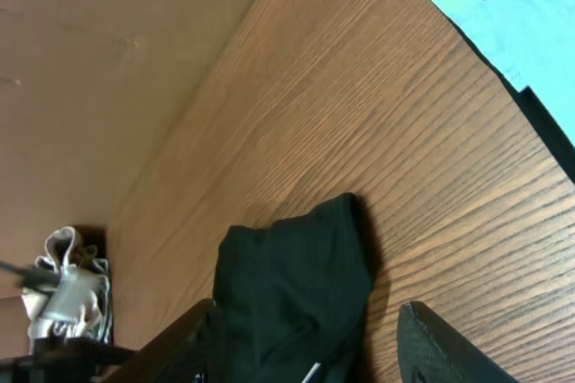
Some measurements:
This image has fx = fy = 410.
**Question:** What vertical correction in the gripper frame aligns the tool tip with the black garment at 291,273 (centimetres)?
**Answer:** 18.4 down

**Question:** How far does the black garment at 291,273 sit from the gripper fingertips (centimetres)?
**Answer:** 31.1

